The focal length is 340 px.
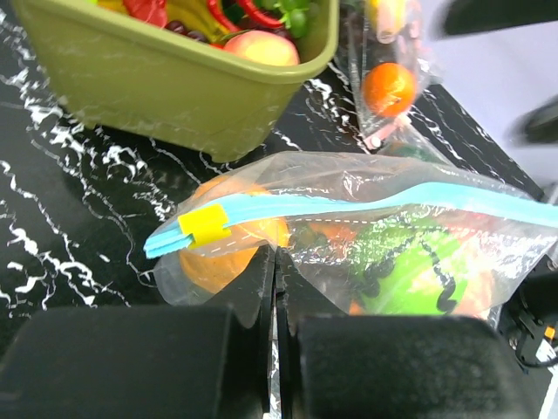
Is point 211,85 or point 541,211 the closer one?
point 541,211

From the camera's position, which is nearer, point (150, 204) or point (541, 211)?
point (541, 211)

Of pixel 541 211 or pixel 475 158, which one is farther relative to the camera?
pixel 475 158

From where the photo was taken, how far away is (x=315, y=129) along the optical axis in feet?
1.576

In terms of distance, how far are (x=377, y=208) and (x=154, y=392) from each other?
0.148m

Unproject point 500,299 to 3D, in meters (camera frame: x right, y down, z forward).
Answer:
(0.149, 0.059, 0.229)

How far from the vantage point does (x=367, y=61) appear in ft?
1.611

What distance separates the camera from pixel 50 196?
322 mm

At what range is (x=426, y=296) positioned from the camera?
0.208 m

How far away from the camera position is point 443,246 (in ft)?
0.665

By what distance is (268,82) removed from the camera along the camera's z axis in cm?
26.1

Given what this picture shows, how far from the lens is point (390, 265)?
0.192m

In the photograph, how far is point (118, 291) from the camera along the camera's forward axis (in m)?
0.309

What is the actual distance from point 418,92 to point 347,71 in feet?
0.369

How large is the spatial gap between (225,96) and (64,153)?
188 millimetres

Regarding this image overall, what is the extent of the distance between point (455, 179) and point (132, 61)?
0.242 m

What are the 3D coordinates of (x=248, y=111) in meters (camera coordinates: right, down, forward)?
(-0.029, -0.091, 0.304)

